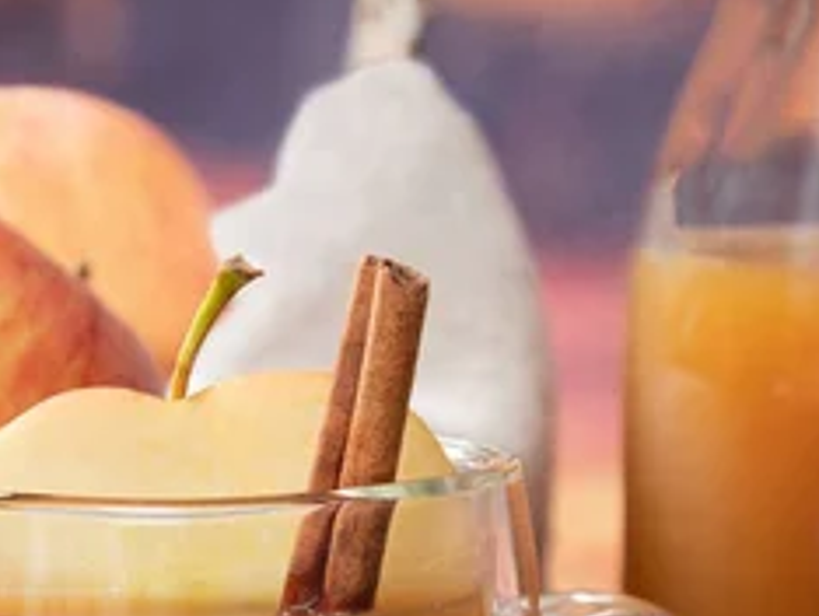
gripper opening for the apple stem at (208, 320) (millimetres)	3
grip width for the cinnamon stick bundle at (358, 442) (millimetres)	11
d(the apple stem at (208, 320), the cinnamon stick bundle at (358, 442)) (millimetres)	34
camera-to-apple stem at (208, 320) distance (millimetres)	616
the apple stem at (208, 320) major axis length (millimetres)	21
